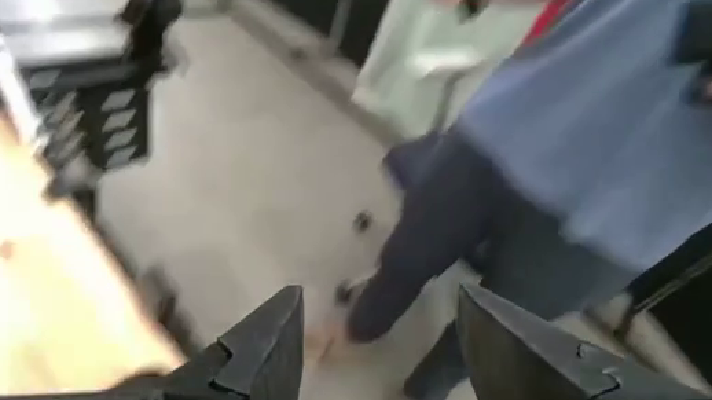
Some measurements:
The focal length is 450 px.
<question>Between pixel (234, 191) and pixel (205, 55), what's the distance? Give it in metres. A rough figure will do. Format: JSON</question>
<answer>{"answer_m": 1.2}</answer>
<question>If you stretched a string from pixel (208, 51) straight to pixel (199, 303), how long would it be? Give it in metres. A rough figure will do. Format: JSON</question>
<answer>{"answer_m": 1.8}</answer>
<question>Give me the difference in range between pixel (208, 51) and pixel (234, 191), the first being farther. Give it in metres. A rough figure will do. Format: JSON</question>
<answer>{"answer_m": 0.8}</answer>
<question>Depth-wise, how much farther is pixel (205, 55) than pixel (268, 275)? Give it in metres. A rough figure will do. Format: JSON</question>
<answer>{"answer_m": 1.0}</answer>
<question>What's the length of the vector from pixel (268, 275) to pixel (145, 79)? Give it in metres. A rough figure will do. Format: JSON</question>
<answer>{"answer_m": 1.1}</answer>
<question>which one is more distant pixel (145, 79) or pixel (274, 215)
Format: JSON</question>
<answer>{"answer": "pixel (274, 215)"}</answer>
<question>Compute the depth of pixel (199, 303) in camera coordinates. Give it in metres. A rough figure will do. Format: JSON</question>
<answer>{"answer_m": 1.6}</answer>
